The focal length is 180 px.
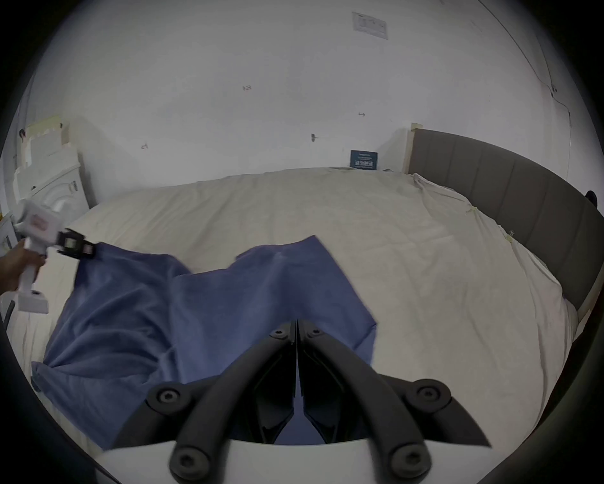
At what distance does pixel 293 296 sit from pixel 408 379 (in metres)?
0.18

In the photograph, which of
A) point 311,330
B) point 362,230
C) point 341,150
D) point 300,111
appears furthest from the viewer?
point 341,150

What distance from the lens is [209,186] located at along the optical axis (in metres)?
0.69

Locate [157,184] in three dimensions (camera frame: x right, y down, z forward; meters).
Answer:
(-0.872, -0.347, 0.838)

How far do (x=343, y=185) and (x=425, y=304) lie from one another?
531 mm

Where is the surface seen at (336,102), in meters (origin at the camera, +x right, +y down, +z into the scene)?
(0.184, -0.732, 0.771)

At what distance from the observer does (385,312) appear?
22.0 cm

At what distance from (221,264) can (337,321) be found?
0.21m

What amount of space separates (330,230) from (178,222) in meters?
0.39

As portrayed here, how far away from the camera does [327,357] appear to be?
6.6 centimetres

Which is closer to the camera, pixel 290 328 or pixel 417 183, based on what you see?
pixel 290 328

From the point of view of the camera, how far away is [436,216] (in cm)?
44.9

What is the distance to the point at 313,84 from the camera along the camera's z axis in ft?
2.30

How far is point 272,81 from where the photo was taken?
0.67 metres

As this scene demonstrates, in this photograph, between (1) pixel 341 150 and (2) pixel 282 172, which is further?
(1) pixel 341 150

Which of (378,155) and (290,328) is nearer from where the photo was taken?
(290,328)

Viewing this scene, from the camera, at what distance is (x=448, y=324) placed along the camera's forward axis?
0.19 metres

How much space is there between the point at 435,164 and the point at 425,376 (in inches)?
36.47

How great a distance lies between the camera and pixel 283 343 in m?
0.08

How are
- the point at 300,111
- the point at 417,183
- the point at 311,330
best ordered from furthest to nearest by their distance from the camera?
1. the point at 300,111
2. the point at 417,183
3. the point at 311,330

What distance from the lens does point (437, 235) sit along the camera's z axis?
369 millimetres

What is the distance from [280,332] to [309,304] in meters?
0.14

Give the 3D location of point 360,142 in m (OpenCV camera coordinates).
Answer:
(0.335, -0.567, 0.909)
